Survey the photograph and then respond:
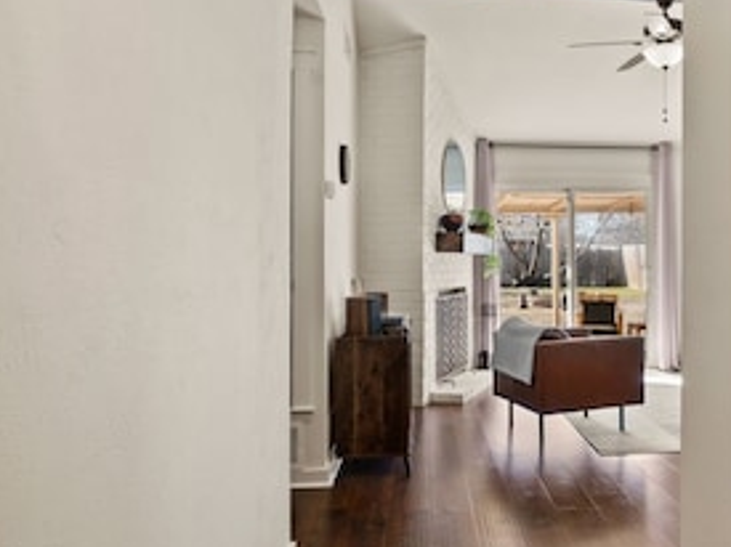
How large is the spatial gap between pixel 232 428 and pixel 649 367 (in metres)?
7.10

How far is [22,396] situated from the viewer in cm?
98

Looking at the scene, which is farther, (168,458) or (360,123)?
(360,123)

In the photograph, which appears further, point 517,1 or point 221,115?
point 517,1

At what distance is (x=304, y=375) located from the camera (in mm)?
3776

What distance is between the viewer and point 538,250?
8.70m

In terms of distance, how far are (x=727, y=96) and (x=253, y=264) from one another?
4.59 ft

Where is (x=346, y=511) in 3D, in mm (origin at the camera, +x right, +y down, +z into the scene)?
(-59, 1085, 3413)

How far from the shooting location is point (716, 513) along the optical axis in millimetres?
1540

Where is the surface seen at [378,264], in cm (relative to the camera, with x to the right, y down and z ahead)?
(14, -7, 575)

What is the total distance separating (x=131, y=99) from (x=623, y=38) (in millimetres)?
4780

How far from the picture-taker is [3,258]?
936mm

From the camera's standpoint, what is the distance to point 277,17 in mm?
2609

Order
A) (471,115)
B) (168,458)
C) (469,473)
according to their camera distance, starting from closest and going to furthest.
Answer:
(168,458) → (469,473) → (471,115)

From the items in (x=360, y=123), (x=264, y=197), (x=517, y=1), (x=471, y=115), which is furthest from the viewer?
(x=471, y=115)

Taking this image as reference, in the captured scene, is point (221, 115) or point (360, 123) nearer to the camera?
point (221, 115)

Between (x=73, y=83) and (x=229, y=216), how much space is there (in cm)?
91

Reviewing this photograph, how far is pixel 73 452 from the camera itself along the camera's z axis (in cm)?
112

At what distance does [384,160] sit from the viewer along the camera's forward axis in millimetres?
5705

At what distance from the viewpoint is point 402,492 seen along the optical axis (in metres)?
3.64

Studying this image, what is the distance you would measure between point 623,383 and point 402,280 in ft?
6.46

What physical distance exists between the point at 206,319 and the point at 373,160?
4085mm

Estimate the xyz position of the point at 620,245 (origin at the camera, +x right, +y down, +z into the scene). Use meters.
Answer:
(3.12, -0.34, 8.54)
